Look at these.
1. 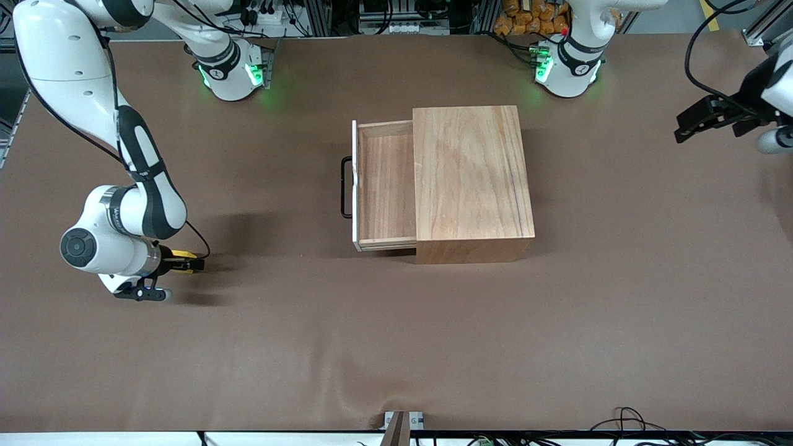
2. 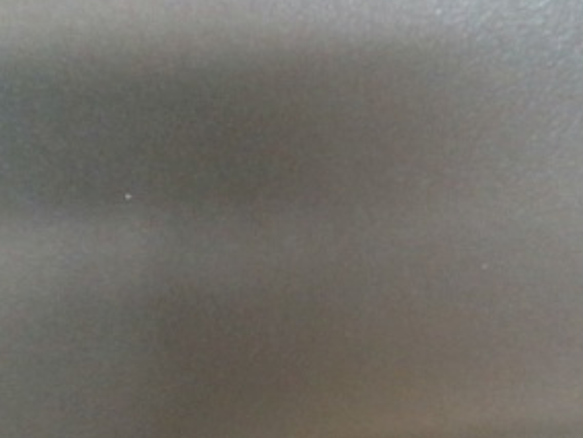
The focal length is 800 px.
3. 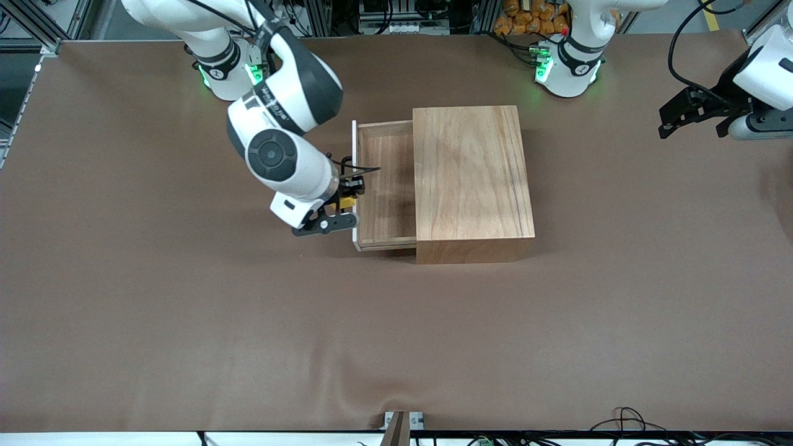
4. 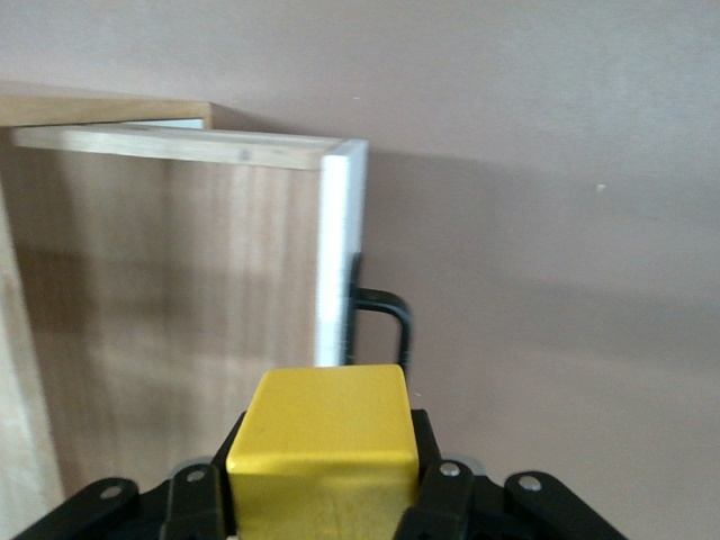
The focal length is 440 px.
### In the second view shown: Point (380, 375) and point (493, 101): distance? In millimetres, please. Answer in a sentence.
That's roughly 59 millimetres.

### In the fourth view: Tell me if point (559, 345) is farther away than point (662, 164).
yes

